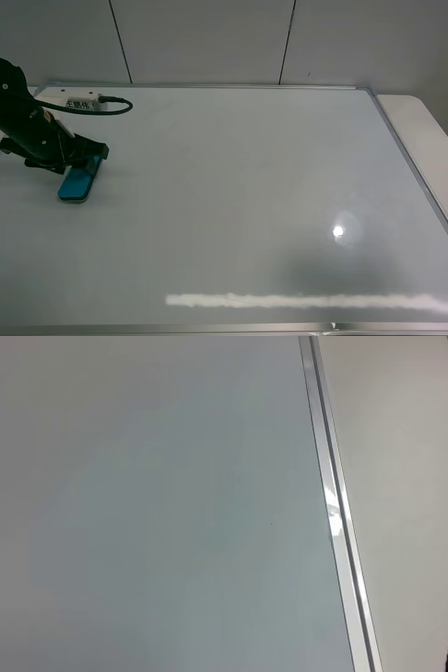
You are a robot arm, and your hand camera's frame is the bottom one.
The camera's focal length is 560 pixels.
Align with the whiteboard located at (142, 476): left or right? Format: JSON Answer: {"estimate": "left"}
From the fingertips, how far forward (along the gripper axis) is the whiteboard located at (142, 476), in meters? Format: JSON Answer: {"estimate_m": 0.345}
